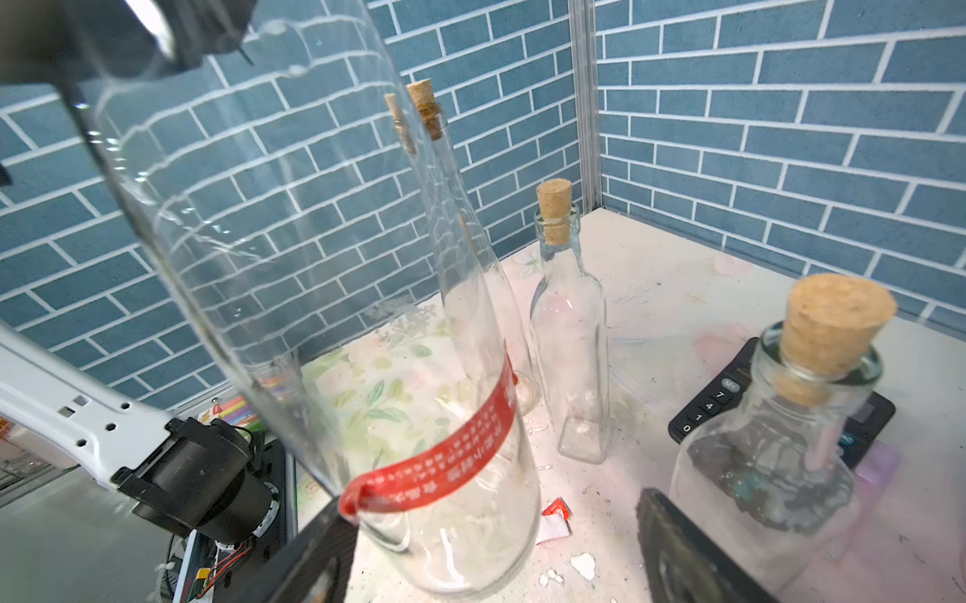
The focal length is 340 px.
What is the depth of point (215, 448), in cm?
32.9
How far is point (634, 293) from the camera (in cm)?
54.8
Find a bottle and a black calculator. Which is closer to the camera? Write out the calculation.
Bottle: at (568, 312), depth ≈ 25.9 cm
Black calculator: at (719, 396), depth ≈ 36.1 cm
Compare the depths: 25.9 < 36.1
Answer: bottle
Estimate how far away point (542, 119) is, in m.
0.695
